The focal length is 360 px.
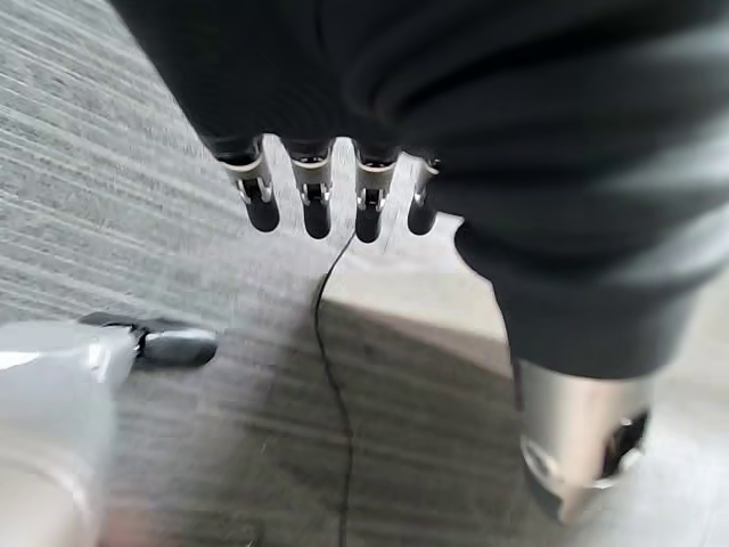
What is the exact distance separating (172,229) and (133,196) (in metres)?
0.068

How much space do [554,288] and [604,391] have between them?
4.5 cm

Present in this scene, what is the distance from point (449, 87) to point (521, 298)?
6.0 centimetres

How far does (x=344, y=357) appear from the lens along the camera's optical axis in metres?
0.690

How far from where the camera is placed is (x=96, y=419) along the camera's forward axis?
302 mm

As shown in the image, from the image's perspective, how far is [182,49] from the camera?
6.6 cm

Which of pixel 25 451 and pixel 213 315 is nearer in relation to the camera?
pixel 25 451

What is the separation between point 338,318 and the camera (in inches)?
26.62

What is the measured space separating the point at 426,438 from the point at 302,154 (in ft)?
2.545

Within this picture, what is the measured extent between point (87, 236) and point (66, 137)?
13.8 cm

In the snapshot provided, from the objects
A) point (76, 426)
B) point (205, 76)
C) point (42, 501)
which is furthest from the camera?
point (76, 426)

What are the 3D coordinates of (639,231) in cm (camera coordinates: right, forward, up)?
(5.4, 7.2, 1.3)

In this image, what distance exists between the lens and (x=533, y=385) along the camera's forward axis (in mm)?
122

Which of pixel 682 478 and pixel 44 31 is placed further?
pixel 682 478

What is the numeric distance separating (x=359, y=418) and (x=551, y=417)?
0.634 metres

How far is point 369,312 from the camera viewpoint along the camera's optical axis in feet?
2.295

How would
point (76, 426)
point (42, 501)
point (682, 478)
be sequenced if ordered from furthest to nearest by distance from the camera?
1. point (682, 478)
2. point (76, 426)
3. point (42, 501)

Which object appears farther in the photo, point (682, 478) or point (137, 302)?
point (682, 478)

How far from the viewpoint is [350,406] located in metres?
0.707

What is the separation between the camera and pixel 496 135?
0.198ft

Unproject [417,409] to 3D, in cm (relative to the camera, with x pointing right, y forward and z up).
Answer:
(9.5, 76.9, -24.9)

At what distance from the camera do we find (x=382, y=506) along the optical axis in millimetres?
761

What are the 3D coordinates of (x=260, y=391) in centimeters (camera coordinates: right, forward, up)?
(-20.3, 63.5, -17.3)
